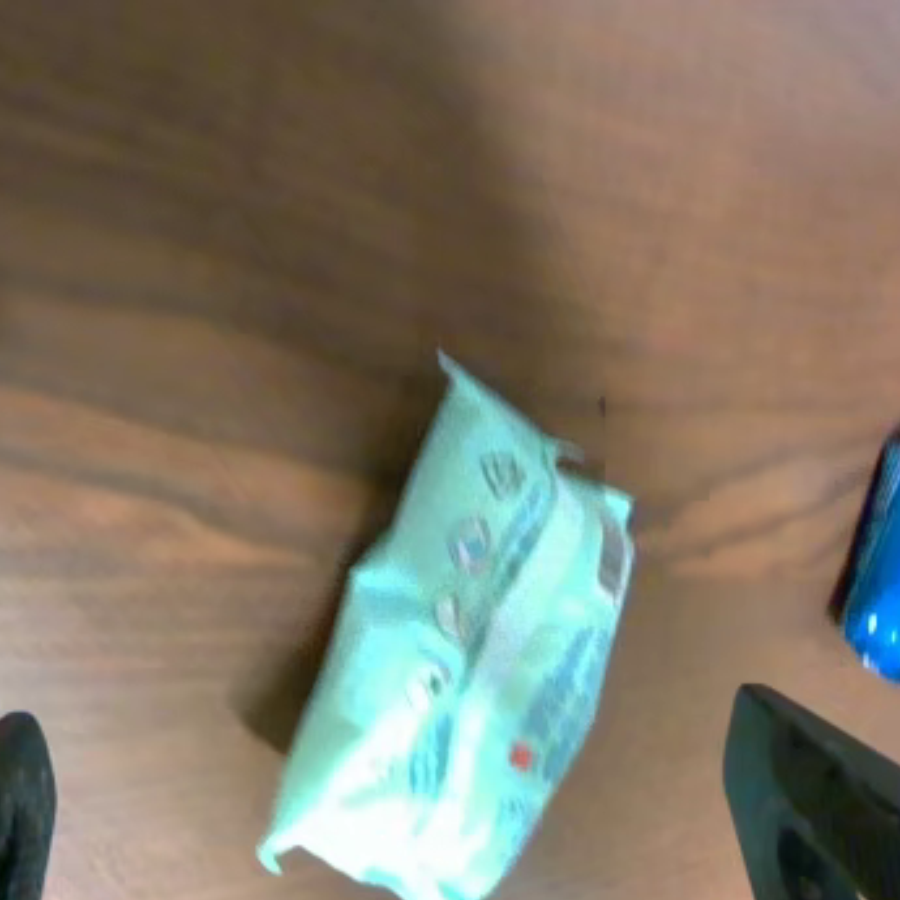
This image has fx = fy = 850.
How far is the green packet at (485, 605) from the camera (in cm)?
20.0
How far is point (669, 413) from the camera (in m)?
0.28
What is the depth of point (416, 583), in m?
0.20
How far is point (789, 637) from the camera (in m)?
0.34
